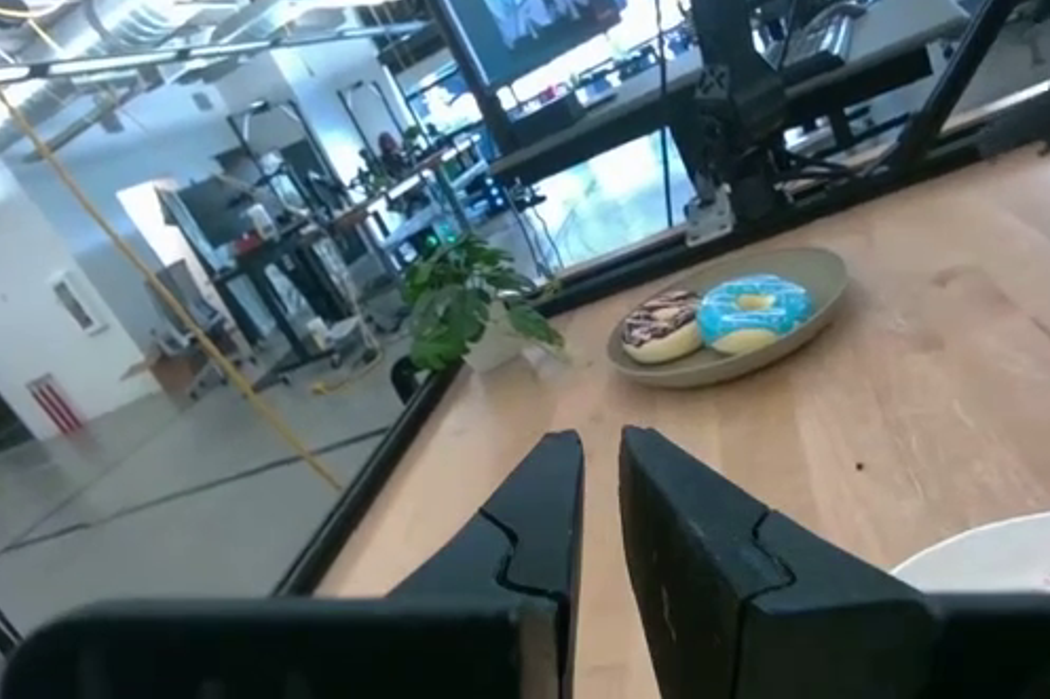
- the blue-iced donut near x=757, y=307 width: 80 mm
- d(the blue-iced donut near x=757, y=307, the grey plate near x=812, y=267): 104 mm
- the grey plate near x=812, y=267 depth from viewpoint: 564 mm
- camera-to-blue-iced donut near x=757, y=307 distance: 495 mm
